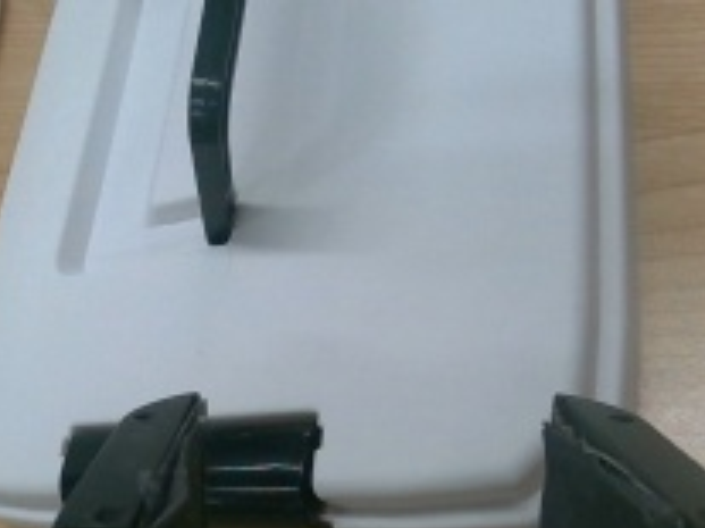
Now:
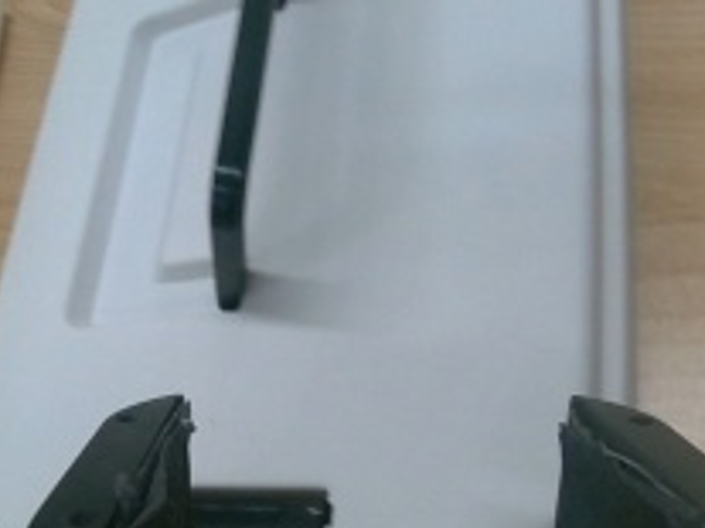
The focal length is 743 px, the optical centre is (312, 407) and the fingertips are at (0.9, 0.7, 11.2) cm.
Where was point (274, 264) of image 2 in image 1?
[261, 195]
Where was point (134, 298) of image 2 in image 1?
[125, 242]
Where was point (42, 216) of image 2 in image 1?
[35, 169]
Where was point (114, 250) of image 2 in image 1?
[106, 198]
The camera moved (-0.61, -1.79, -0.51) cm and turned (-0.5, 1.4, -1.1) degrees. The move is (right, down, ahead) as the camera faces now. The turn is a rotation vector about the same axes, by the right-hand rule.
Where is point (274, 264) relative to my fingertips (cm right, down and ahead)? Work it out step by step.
Same point in image 1: (261, 195)
Lens distortion: small
Corrected for the turn = (261, 195) rotated by (0.5, -1.4, 1.1) degrees = (247, 186)
Shift in y = 186 - 264 = -78 px
Pixels from centre = 186 - 407 = -221 px
Depth = (focal length * move down - pixels from centre * move ahead) / shift = (743 * (-1.79) - (-221) * (-0.51)) / (-78) = (-1329.97 - 112.71) / (-78) = -1442.68 / (-78) = 18.5 cm
Right of the camera = (x - centre x) * depth / focal length = (274 - 312) * 18.5 / 743 = -0.9 cm
Down from the camera = (y - centre y) * depth / focal length = (264 - 407) * 18.5 / 743 = -3.6 cm
Offset = (right, down, depth) - fingertips = (-0.9, -3.6, 18.5) - (0.9, 0.7, 11.2) = (-1.8, -4.3, 7.3) cm
Between the fingers? no
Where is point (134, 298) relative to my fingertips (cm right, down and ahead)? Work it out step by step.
Same point in image 1: (125, 242)
Lens distortion: small
Corrected for the turn = (125, 242) rotated by (0.5, -1.4, 1.1) degrees = (108, 230)
Shift in y = 230 - 298 = -68 px
Pixels from centre = 230 - 407 = -177 px
Depth = (focal length * move down - pixels from centre * move ahead) / shift = (743 * (-1.79) - (-177) * (-0.51)) / (-68) = (-1329.97 - 90.27) / (-68) = -1420.24 / (-68) = 20.9 cm
Right of the camera = (x - centre x) * depth / focal length = (134 - 312) * 20.9 / 743 = -5.0 cm
Down from the camera = (y - centre y) * depth / focal length = (298 - 407) * 20.9 / 743 = -3.1 cm
Offset = (right, down, depth) - fingertips = (-5.0, -3.1, 20.9) - (0.9, 0.7, 11.2) = (-5.9, -3.8, 9.7) cm
Between the fingers? no
